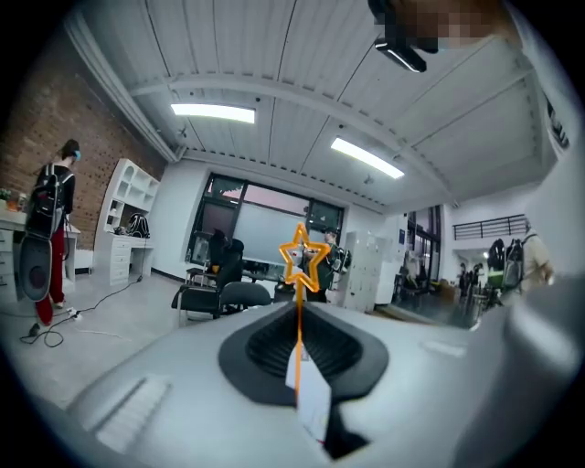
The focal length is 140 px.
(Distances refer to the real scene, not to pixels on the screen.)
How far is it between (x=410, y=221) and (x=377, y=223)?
2247 mm

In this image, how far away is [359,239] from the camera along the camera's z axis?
2.811m

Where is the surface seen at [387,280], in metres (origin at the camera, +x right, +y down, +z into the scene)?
(2.180, 1.120, 2.887)

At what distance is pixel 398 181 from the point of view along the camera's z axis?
2.336 metres

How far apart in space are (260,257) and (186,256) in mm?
1688

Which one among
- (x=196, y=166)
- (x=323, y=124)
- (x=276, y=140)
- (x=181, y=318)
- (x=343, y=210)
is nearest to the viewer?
(x=181, y=318)

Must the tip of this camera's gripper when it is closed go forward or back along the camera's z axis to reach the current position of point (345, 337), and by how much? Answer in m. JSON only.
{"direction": "back", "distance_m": 0.040}

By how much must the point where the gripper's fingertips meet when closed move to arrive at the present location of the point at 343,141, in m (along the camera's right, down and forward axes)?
(0.546, -1.159, 1.304)

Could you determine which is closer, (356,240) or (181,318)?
(181,318)

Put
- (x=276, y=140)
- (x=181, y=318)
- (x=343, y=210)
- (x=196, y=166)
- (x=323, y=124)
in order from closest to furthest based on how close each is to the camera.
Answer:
(x=181, y=318), (x=323, y=124), (x=276, y=140), (x=196, y=166), (x=343, y=210)

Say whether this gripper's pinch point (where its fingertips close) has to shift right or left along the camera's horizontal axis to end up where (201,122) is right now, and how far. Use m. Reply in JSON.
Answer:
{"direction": "left", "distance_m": 1.614}

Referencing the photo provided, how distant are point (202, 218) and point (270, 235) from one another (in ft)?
5.360

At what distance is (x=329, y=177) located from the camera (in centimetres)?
290.9

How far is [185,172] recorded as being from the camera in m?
2.434

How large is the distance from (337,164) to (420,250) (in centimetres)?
492.6

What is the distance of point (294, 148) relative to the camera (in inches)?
87.03

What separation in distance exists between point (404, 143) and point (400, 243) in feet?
10.727

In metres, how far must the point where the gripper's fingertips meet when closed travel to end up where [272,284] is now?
3.025

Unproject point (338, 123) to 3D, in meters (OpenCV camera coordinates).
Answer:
(0.566, -1.489, 1.526)

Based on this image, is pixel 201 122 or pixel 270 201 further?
pixel 270 201

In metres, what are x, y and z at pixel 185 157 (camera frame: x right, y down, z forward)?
(-2.509, -1.718, 2.361)

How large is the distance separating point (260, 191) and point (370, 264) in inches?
120.81

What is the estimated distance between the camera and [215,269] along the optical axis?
1.974 metres

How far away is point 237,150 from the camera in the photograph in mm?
2439

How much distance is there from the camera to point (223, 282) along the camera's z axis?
1.370m

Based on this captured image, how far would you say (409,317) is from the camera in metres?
2.039
